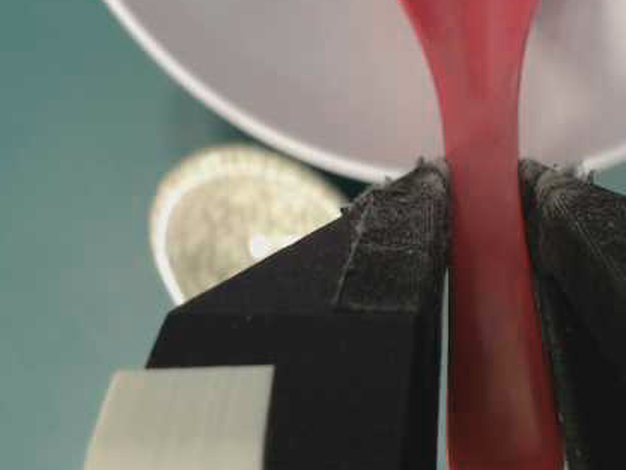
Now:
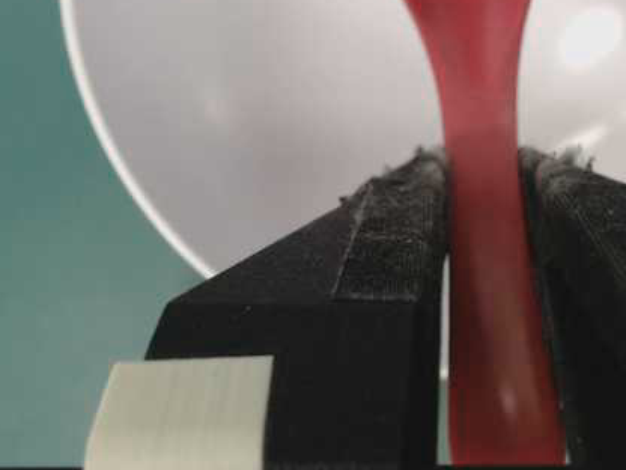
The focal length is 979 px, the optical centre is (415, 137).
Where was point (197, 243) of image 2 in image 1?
[163, 32]
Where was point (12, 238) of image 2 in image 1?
out of view
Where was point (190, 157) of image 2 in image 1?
out of view
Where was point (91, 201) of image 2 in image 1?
[68, 18]
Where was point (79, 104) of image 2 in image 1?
out of view
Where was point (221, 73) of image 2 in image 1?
out of view
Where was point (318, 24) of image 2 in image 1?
out of view
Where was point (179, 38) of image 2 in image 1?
out of view
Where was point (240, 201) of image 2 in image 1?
out of view
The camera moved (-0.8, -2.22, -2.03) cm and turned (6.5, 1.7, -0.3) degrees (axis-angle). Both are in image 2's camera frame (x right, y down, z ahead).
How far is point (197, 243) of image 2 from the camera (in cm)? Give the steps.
In image 1: (163, 32)
Lens distortion: small
Corrected for the turn = (163, 32) rotated by (-6.5, -1.7, 0.3) degrees = (134, 142)
Parallax in y = 142 - 243 = -101 px
Pixels from centre = 142 - 137 = 5 px
Depth = (focal length * move down - pixels from centre * move ahead) / parallax = (979 * (-2.22) - 5 * (-2.03)) / (-101) = (-2173.38 - (-10.15)) / (-101) = -2163.23 / (-101) = 21.4 cm
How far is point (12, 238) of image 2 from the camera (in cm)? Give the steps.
In image 1: out of view, so can't triangulate
Depth ≈ 30.7 cm
